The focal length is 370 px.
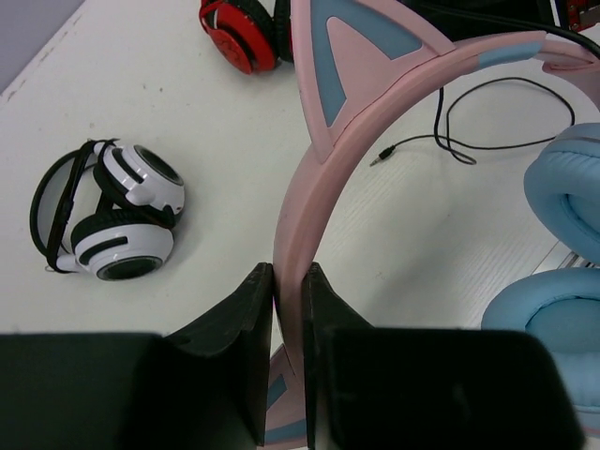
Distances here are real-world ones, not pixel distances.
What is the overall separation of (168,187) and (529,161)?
1.281 ft

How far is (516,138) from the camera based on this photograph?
15.82 inches

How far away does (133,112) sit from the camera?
0.486m

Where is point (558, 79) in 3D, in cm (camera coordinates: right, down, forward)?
(28.6, -16.9, 40.5)

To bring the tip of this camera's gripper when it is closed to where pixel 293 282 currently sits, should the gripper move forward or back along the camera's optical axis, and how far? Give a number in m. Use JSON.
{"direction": "back", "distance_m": 0.028}

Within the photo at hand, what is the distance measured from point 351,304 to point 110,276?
0.849 feet

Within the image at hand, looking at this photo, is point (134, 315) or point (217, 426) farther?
point (134, 315)

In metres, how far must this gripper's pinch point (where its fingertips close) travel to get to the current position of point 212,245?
0.303

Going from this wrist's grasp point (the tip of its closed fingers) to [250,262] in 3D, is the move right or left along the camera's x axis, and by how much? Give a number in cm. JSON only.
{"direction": "left", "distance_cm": 5.4}

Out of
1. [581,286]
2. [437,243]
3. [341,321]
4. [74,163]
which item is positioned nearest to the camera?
[341,321]

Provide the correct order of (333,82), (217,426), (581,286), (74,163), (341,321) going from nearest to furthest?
(217,426) < (341,321) < (333,82) < (581,286) < (74,163)

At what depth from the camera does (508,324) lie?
7.34 inches

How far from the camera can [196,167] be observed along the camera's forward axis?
0.457 meters

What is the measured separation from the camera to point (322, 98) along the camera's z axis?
0.347ft

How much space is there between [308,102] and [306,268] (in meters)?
0.053

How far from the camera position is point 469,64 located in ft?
0.359

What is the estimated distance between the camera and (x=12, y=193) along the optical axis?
492 mm

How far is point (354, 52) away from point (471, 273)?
33.8 centimetres

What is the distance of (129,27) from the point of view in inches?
20.17

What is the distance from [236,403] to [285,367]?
0.218 ft

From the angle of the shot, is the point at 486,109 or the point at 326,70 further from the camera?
the point at 486,109

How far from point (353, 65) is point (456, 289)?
33.4 centimetres

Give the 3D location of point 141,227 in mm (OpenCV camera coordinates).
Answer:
(-163, -2, 367)

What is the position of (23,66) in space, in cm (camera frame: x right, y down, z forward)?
(-40.9, -24.0, 53.1)

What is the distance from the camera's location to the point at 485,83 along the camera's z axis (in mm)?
417

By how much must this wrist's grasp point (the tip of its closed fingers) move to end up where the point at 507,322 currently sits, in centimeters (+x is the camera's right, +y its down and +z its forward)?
(11.1, 3.2, 3.7)

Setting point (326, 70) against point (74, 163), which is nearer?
point (326, 70)
